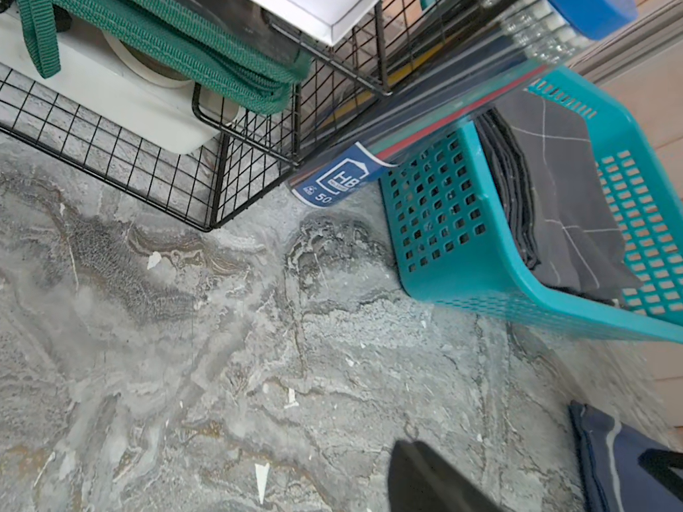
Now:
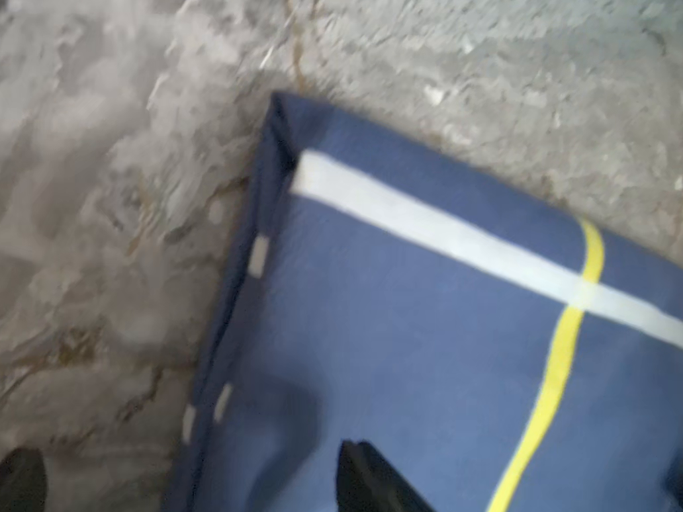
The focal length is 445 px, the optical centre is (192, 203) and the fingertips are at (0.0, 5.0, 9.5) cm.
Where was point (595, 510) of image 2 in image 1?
out of view
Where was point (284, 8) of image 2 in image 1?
[291, 317]
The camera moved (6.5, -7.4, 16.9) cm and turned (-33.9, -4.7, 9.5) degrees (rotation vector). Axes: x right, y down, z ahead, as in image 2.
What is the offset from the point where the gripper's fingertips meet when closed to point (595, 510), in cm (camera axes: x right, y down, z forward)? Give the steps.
Same point in image 1: out of view, so can't triangulate
Depth: about 14.1 cm
Right of the camera: about 12.9 cm
Down from the camera: about 9.1 cm
Offset = (right, down, depth) - fingertips = (12.9, 9.1, 14.1) - (0.0, 5.0, 9.5) = (12.9, 4.1, 4.6) cm
Between the fingers? no
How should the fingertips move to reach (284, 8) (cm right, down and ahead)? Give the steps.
Same point in image 1: (291, 317)
Lens distortion: small
With the camera's turn undone = (291, 317) rotated by (33.9, 4.7, -9.5) degrees = (331, 23)
Shift in x = 331 - 284 = 47 px
Pixels from centre = 331 - 192 = 139 px
Depth = (focal length * move right - pixels from centre * move ahead) / shift = (445 * 6.5 - 139 * 16.9) / 47 = (2892.5 - 2349.1) / 47 = 543.4 / 47 = 11.6 cm
Right of the camera: about 2.4 cm
Down from the camera: about -4.7 cm
Offset = (right, down, depth) - fingertips = (2.4, -4.7, 11.6) - (0.0, 5.0, 9.5) = (2.4, -9.7, 2.1) cm
Between the fingers? no
